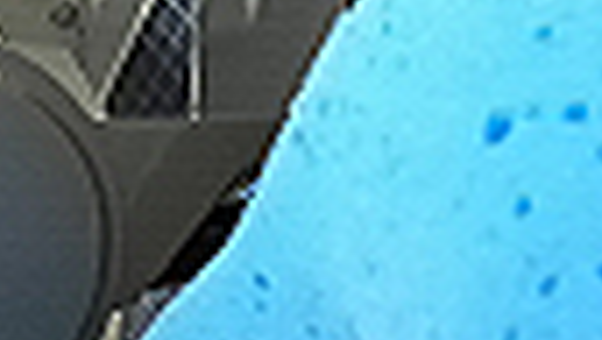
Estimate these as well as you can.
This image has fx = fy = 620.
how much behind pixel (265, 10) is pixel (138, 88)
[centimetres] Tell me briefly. About 59.8 cm.
